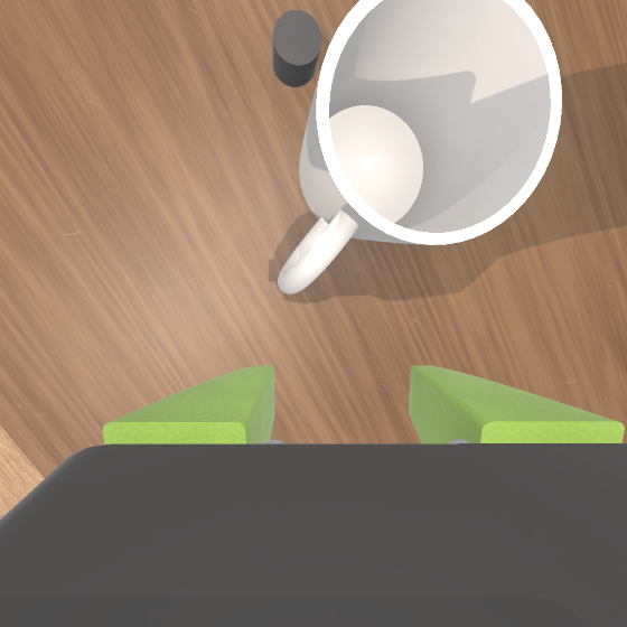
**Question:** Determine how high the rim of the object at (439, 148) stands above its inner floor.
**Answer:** 0.097m

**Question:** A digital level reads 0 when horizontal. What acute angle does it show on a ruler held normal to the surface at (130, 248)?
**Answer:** 90°

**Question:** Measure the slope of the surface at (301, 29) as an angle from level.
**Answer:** 0°

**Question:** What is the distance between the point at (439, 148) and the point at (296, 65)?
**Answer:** 0.084m

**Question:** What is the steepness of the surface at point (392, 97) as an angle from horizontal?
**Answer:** 88°

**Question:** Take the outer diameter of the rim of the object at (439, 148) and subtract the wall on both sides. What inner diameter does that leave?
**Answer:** 0.075m

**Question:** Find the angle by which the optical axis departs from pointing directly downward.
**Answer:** 13°

